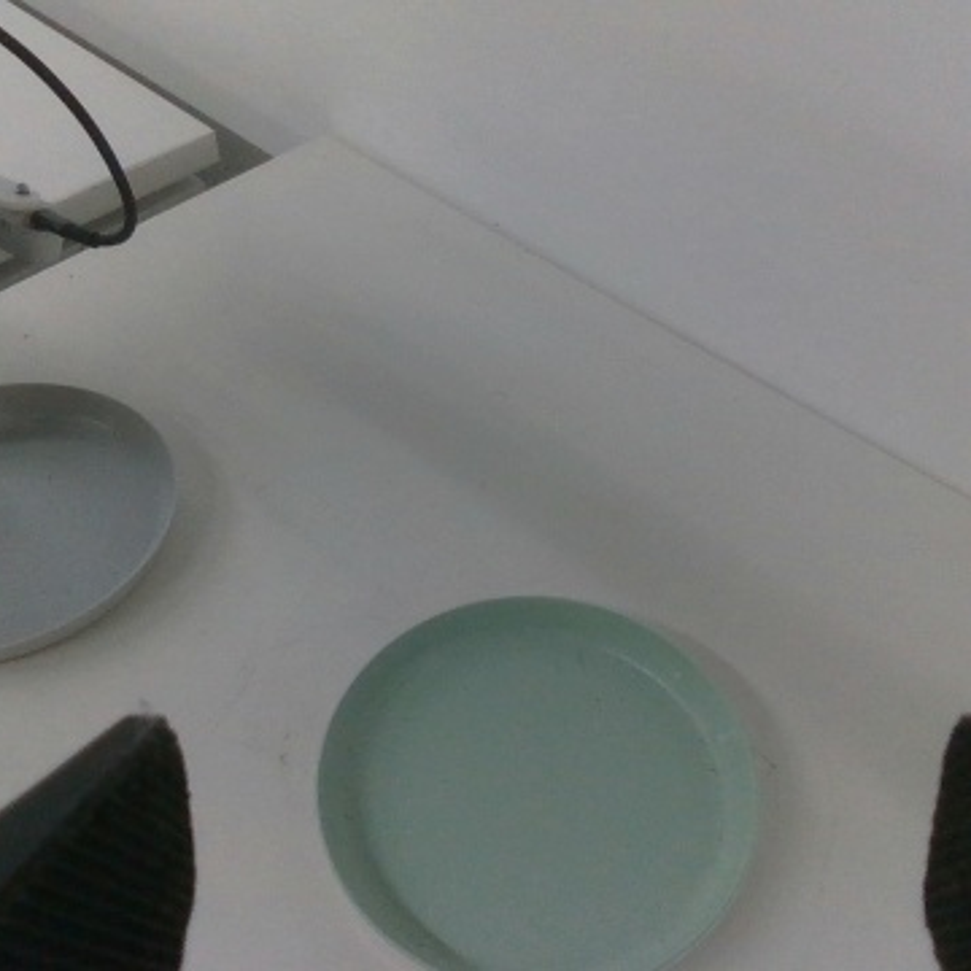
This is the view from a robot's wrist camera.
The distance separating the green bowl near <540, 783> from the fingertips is 425 millimetres.
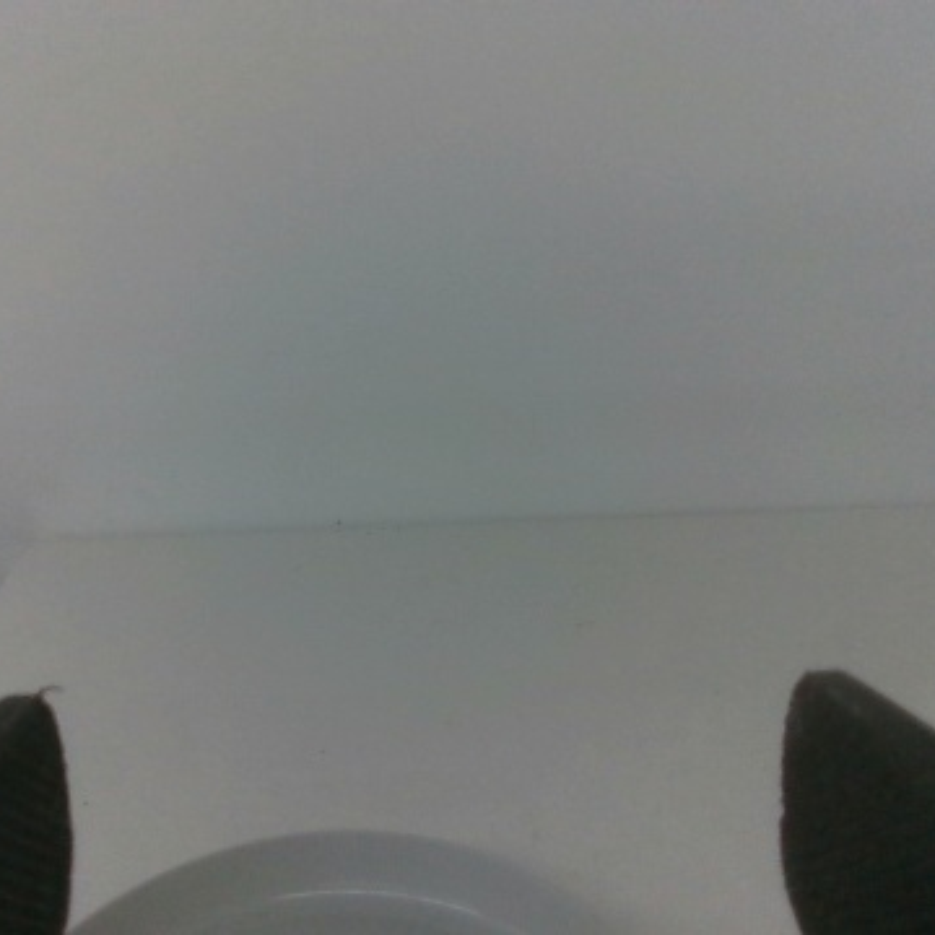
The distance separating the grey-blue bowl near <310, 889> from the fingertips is 286 millimetres.
